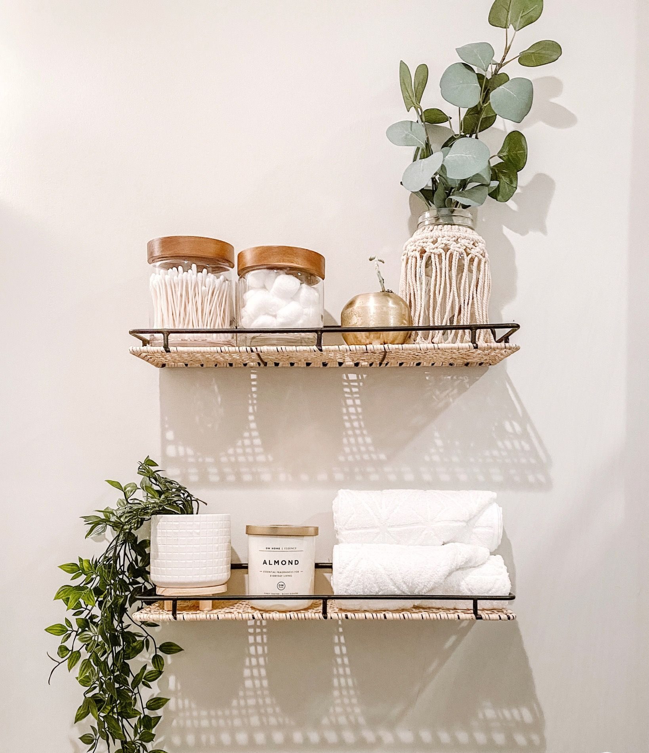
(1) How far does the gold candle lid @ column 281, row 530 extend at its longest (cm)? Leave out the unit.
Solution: 7.9
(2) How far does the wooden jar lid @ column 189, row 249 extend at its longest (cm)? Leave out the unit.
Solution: 9.8
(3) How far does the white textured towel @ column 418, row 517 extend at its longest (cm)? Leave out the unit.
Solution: 19.0
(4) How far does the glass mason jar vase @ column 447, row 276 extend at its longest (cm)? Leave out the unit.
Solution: 15.7
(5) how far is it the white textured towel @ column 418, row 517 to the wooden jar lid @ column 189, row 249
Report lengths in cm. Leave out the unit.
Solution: 39.8
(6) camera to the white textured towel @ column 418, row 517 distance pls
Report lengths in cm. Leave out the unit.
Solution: 116.2
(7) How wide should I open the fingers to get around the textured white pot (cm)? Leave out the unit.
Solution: 8.8
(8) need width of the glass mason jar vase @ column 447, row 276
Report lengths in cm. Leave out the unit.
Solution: 10.5
